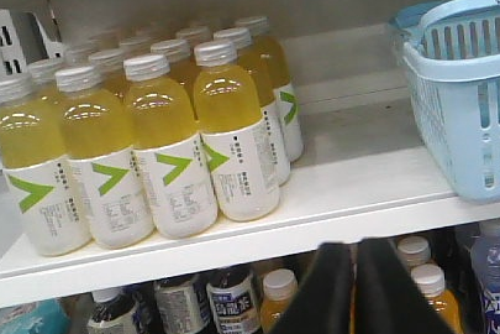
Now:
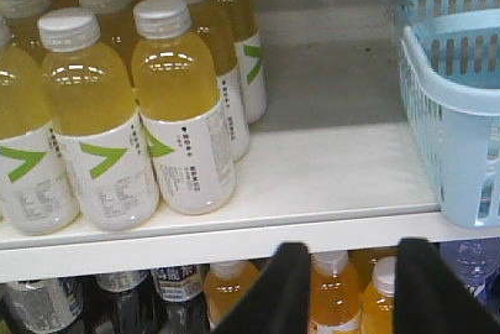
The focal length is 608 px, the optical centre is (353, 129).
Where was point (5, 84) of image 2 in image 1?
[98, 115]
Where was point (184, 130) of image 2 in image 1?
[236, 139]
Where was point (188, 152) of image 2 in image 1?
[239, 159]
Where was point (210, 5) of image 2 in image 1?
[252, 54]
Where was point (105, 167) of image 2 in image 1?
[175, 175]
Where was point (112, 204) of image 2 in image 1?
[181, 209]
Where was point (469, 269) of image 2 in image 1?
[499, 273]
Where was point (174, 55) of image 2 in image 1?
[225, 81]
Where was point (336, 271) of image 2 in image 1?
hidden
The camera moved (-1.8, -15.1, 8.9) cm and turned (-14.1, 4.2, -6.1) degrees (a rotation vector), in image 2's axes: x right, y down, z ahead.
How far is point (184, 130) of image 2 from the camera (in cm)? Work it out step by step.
In image 1: (236, 139)
Lens distortion: small
Without the rotation = (236, 139) rotated by (14.1, -4.2, 6.1) degrees = (192, -30)
Shift in y = -30 − 130 = -160 px
Pixels from centre = -30 − 129 = -159 px
Depth = (focal length × move down − pixels from centre × move ahead) ÷ shift = (608 × (-15.1) − (-159) × 8.9) ÷ (-160) = (-9180.8 − (-1415.1)) ÷ (-160) = -7765.7 ÷ (-160) = 48.5 cm
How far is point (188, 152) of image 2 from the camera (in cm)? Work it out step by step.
In image 1: (239, 159)
Lens distortion: small
Without the rotation = (239, 159) rotated by (14.1, -4.2, 6.1) degrees = (195, -8)
Shift in y = -8 − 152 = -160 px
Pixels from centre = -8 − 129 = -137 px
Depth = (focal length × move down − pixels from centre × move ahead) ÷ shift = (608 × (-15.1) − (-137) × 8.9) ÷ (-160) = (-9180.8 − (-1219.3)) ÷ (-160) = -7961.5 ÷ (-160) = 49.8 cm
